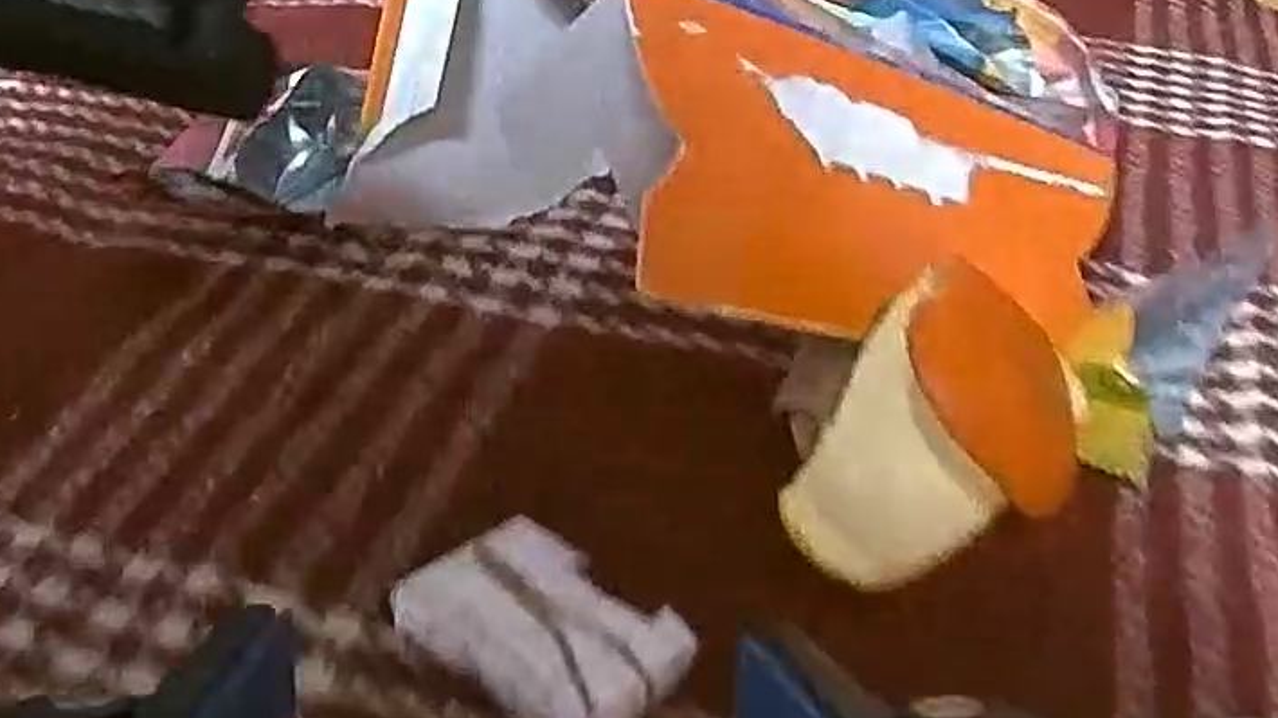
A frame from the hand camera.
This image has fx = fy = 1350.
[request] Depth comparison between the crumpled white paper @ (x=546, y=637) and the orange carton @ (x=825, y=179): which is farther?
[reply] The orange carton.
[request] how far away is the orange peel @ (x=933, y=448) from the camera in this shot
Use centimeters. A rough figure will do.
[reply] 22 cm.
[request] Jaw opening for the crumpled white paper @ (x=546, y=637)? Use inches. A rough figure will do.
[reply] 1 in.
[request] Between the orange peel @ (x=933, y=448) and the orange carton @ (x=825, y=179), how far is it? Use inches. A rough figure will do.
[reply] 2 in.
